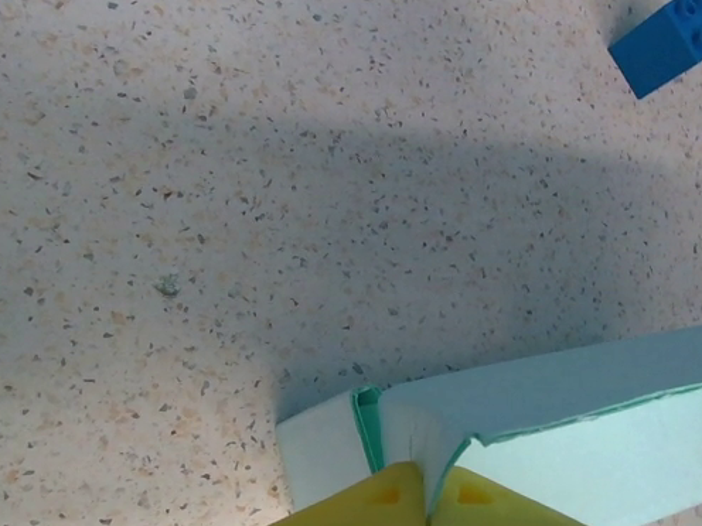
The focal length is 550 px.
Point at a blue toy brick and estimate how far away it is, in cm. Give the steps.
Position in the image: (685, 31)
Opposite edges: (654, 13), (689, 68)
Size in the image = √((689 − 654)² + (68 − 13)²) = 65 px
Physical size ≈ 3.1 cm
Depth = focal length × physical size / size in the image = 550 × 3.1 / 65 = 26.2 cm
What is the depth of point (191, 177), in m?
0.196
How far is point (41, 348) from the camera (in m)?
0.170
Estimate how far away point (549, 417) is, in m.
0.103
